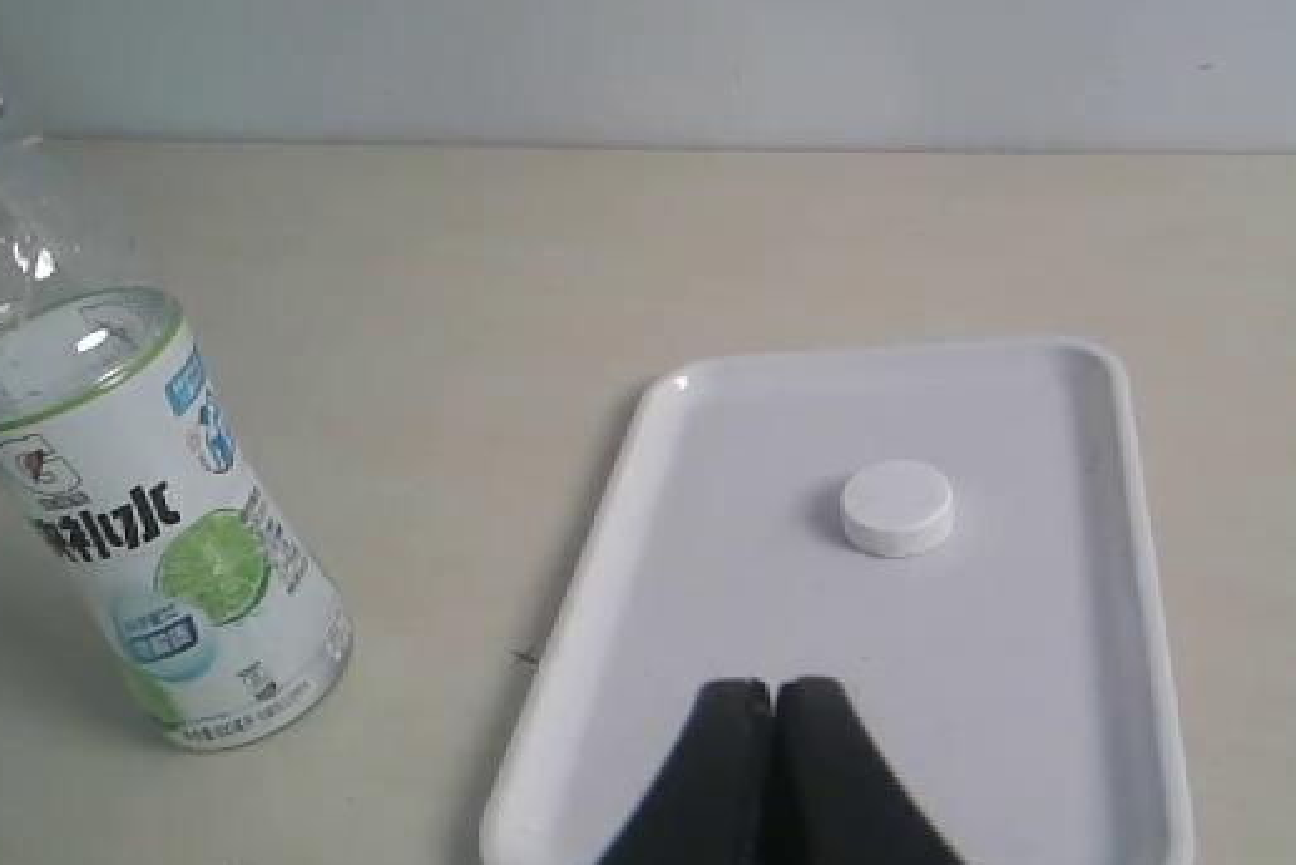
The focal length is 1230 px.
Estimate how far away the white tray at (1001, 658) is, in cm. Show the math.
Real span ≈ 19.8 cm
Opposite edges: (561, 614), (1167, 646)
Apparent span = sqrt((1167 - 561)^2 + (646 - 614)^2) = 607 px
Depth = focal length * real span / apparent span = 1230 * 19.8 / 607 = 40.1 cm
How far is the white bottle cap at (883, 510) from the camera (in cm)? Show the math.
Real span ≈ 3.9 cm
Opposite edges: (843, 510), (953, 510)
Apparent span = 953 - 843 = 110 px
Depth = focal length * real span / apparent span = 1230 * 3.9 / 110 = 43.6 cm
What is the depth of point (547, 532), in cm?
48.1
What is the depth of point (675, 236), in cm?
65.5
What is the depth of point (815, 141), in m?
0.706
